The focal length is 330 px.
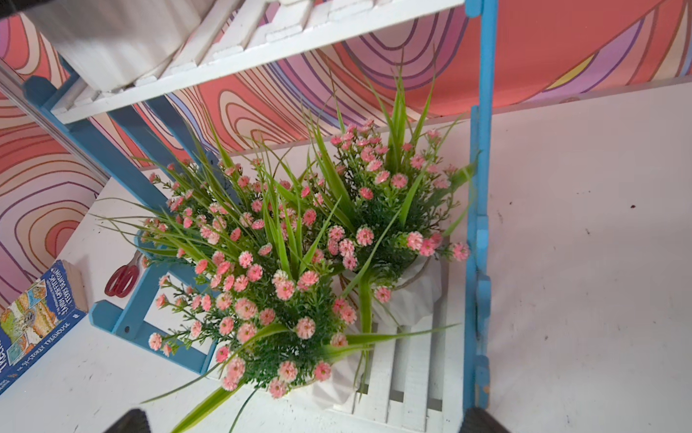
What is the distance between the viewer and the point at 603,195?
1.198ft

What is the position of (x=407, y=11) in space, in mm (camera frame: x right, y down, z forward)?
(23, -75, 138)

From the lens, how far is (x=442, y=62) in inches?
19.04

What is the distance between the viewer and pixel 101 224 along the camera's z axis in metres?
0.651

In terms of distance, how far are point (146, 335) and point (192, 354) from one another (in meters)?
0.071

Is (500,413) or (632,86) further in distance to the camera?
(632,86)

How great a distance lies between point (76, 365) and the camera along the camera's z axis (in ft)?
1.457

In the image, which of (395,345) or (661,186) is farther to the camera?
(661,186)

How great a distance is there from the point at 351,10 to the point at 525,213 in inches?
12.26

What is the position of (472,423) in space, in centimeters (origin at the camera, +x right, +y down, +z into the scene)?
(3.4, 5.3, 9.1)

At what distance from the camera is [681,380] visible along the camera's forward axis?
0.865ft

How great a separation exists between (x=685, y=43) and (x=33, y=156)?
108.7cm

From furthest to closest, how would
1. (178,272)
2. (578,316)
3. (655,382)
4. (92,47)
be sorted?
(178,272) → (578,316) → (655,382) → (92,47)

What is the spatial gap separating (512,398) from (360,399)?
126 mm

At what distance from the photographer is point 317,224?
235 mm

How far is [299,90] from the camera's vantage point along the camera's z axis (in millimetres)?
552

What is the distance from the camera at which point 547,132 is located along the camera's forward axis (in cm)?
43.3

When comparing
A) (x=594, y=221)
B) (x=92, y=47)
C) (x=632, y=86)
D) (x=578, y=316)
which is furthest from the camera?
(x=632, y=86)

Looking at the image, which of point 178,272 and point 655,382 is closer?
point 655,382

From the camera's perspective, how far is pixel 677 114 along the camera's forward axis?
396mm

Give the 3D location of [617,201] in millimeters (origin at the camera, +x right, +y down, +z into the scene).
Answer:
(262, -11, 356)

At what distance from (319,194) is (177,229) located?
0.133 m

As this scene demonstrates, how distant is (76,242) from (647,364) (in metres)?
0.899
